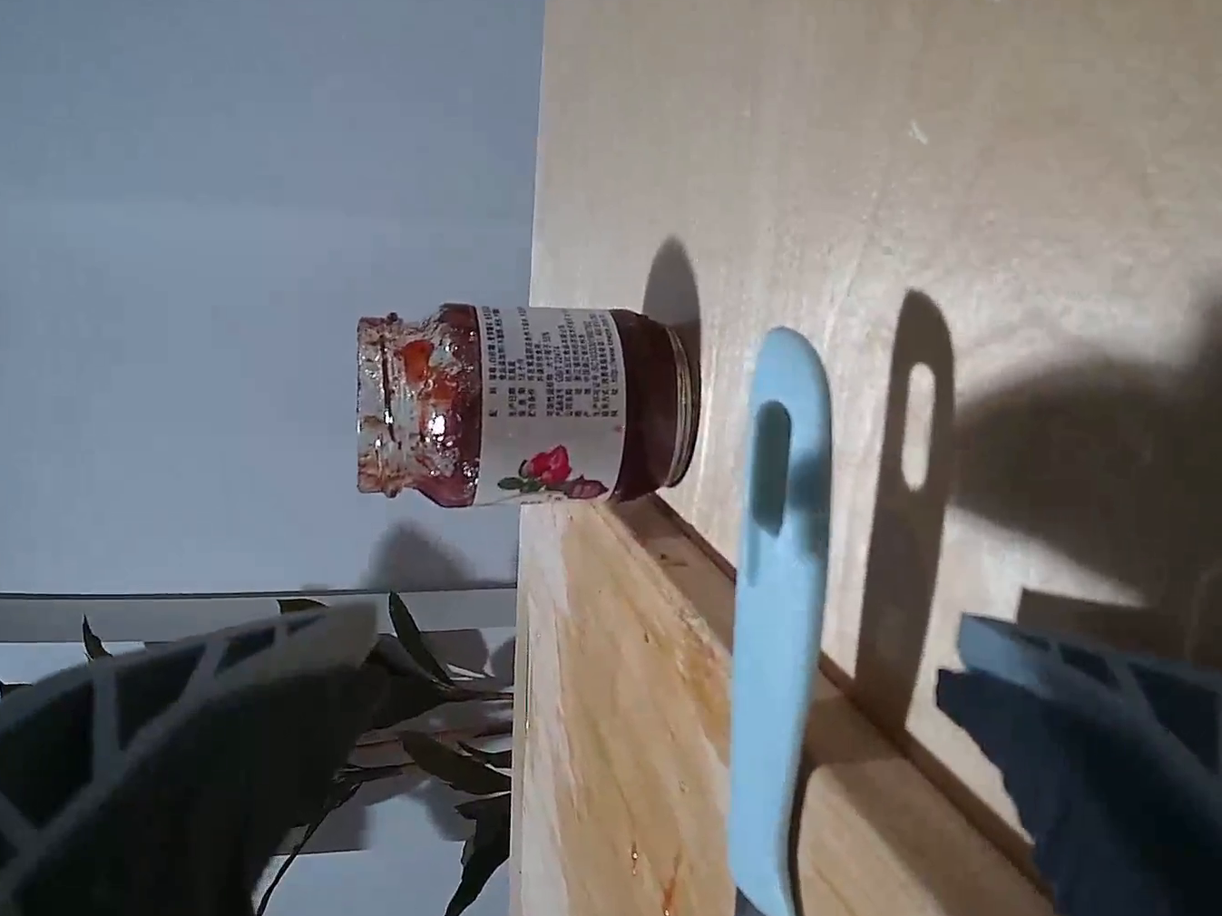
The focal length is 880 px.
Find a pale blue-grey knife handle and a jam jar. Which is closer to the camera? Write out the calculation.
Pale blue-grey knife handle: pixel (785, 506), depth ≈ 13.6 cm
Jam jar: pixel (486, 406), depth ≈ 22.7 cm
Compare the depths: 13.6 < 22.7
Answer: pale blue-grey knife handle
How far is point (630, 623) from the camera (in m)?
0.243
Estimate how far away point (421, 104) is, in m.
1.504
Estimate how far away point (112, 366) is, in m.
1.607
